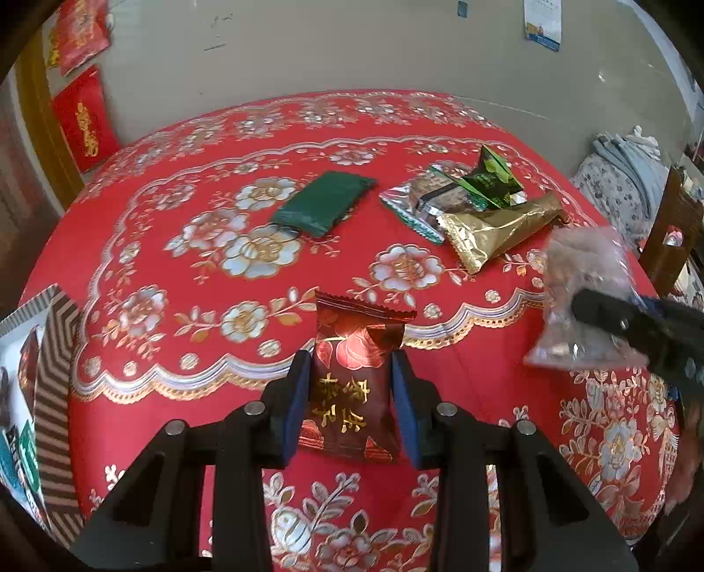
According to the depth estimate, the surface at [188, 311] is 15.8 cm from the camera.
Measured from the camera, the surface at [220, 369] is 13.7 cm away.
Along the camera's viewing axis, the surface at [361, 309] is 12.5 cm out.
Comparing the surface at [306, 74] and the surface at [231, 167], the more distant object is the surface at [306, 74].
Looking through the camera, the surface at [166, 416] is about 11.7 cm away.
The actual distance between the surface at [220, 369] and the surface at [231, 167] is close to 23.9 cm.
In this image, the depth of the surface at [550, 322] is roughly 12.6 cm.
